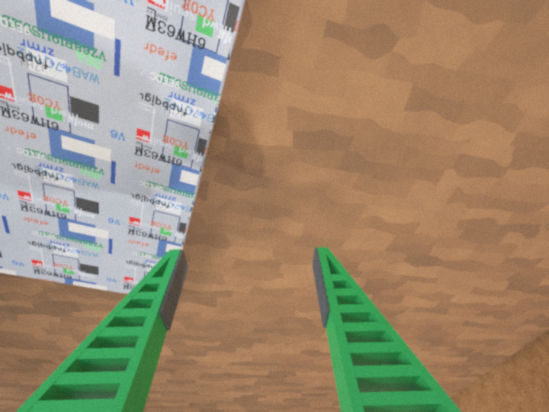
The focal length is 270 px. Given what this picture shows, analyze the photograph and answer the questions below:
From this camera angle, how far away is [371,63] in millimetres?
144

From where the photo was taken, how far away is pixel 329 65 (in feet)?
0.47

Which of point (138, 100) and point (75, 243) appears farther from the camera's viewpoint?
point (75, 243)

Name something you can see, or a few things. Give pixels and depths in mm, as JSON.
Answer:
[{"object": "book", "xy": [105, 131], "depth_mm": 144}]

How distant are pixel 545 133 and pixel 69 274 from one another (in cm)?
35.1

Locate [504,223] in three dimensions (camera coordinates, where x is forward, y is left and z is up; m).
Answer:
(0.219, -0.188, -0.015)

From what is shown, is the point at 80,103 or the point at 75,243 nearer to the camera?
the point at 80,103

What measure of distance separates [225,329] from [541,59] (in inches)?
12.92

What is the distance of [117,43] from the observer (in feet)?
0.40

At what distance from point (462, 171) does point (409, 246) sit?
2.94 inches

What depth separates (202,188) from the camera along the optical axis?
0.19 m

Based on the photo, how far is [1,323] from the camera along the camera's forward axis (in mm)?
266

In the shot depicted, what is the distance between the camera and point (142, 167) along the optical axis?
0.16m

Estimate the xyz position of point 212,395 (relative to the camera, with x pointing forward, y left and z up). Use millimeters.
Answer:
(398, 92, -282)

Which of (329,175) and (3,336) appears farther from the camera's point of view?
(3,336)

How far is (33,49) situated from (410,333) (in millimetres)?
400

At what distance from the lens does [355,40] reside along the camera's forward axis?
137 millimetres

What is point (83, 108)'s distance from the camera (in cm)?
13.6
